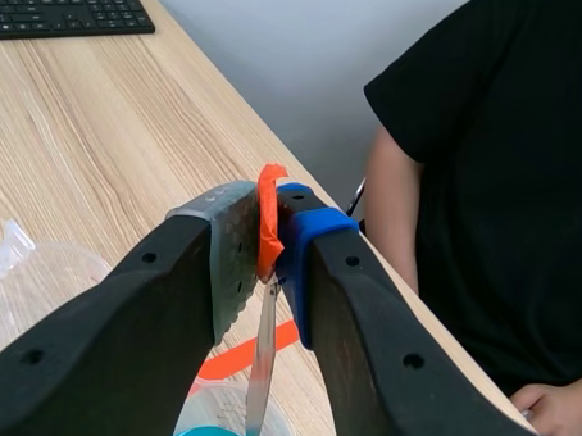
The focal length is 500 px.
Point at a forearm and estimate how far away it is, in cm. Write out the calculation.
Location: (392, 173)
Edge pixels: (364, 208), (416, 210)
Span in pixels = sqrt((416 - 364)^2 + (210 - 208)^2) = 52 px
Physical span: about 7.7 cm
Depth = focal length * physical span / span in pixels = 500 * 7.7 / 52 = 74.0 cm
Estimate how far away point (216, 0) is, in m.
0.84
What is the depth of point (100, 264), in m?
0.35
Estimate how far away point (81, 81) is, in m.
0.61
